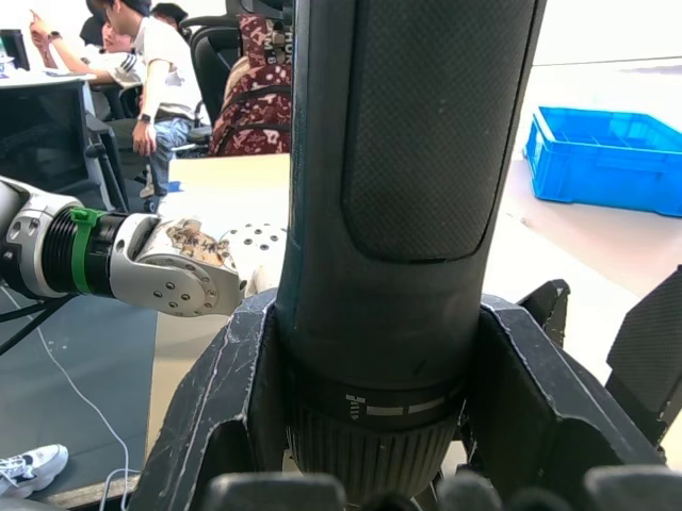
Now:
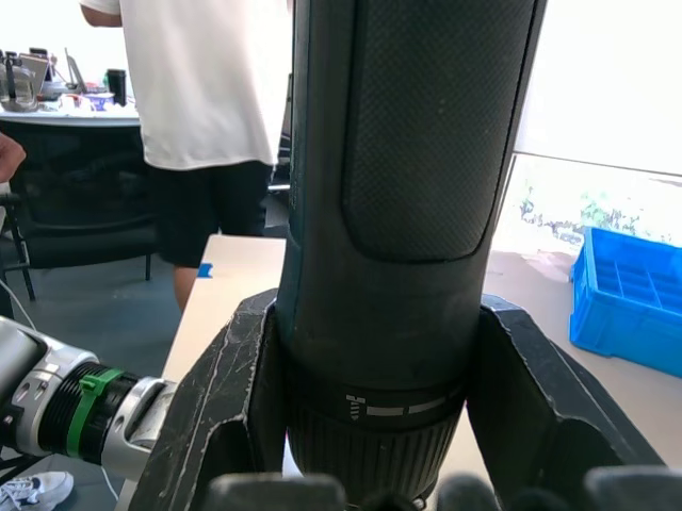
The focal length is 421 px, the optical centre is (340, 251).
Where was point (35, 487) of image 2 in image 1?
[28, 463]
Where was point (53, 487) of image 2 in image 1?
[48, 459]
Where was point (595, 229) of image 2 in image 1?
[542, 107]
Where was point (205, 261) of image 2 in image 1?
[172, 180]
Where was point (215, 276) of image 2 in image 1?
[185, 193]
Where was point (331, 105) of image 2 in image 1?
on the gripper
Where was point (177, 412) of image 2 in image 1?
on the gripper
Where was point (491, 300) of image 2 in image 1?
on the gripper
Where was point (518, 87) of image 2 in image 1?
on the gripper
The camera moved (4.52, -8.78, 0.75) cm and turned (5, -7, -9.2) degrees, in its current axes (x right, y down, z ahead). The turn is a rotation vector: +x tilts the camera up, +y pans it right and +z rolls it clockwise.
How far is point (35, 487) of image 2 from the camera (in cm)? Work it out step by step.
Match in image 1: (28, 463)
Lens distortion: small
Corrected for the turn = (28, 463) rotated by (-5, 7, 9.2) degrees = (60, 443)
Shift in y = 443 - 487 = -44 px
Pixels from centre = 443 - 251 = 192 px
Depth = (focal length * move down - pixels from centre * move ahead) / shift = (421 * (-8.78) - 192 * 0.75) / (-44) = (-3696.38 - 144) / (-44) = -3840.38 / (-44) = 87.3 cm
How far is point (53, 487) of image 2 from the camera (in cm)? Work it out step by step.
Match in image 1: (48, 459)
Lens distortion: small
Corrected for the turn = (48, 459) rotated by (-5, 7, 9.2) degrees = (78, 443)
Shift in y = 443 - 487 = -44 px
Pixels from centre = 443 - 251 = 192 px
Depth = (focal length * move down - pixels from centre * move ahead) / shift = (421 * (-8.78) - 192 * 0.75) / (-44) = (-3696.38 - 144) / (-44) = -3840.38 / (-44) = 87.3 cm
